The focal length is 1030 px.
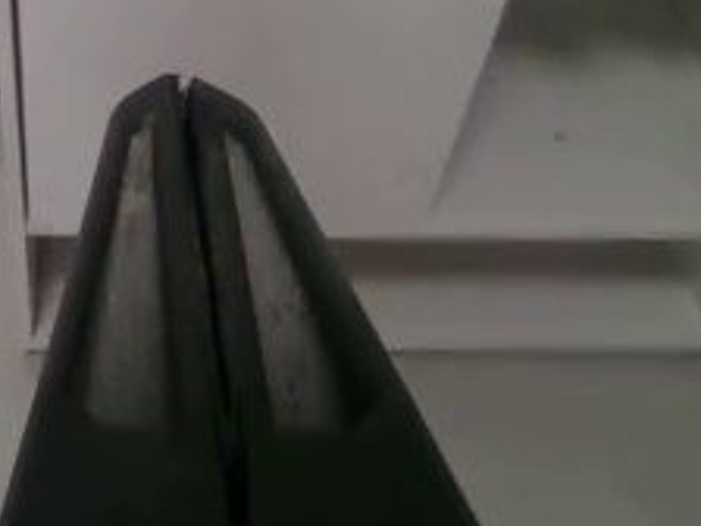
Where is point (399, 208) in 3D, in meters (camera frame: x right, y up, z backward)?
(0.026, 0.034, -0.654)

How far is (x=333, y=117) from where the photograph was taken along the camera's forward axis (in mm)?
578

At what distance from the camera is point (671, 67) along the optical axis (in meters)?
0.83

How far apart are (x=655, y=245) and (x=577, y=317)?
107mm

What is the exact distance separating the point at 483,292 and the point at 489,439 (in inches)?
4.33

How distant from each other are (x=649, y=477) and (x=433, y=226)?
9.60 inches

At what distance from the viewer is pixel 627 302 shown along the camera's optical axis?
0.85m

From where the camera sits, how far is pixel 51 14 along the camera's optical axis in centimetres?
47.6

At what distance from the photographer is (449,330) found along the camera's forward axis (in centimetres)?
79.2

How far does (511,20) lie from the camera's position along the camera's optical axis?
32.63 inches

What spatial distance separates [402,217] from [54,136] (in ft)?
0.75

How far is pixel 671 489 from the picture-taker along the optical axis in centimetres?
78.5

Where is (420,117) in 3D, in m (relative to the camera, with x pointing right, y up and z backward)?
(0.037, 0.082, -0.595)

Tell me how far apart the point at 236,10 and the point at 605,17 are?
435 mm

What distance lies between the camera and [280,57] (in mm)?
535

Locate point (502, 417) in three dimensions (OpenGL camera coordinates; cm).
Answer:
(10.0, -10.7, -78.8)

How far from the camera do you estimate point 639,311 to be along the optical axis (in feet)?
2.77
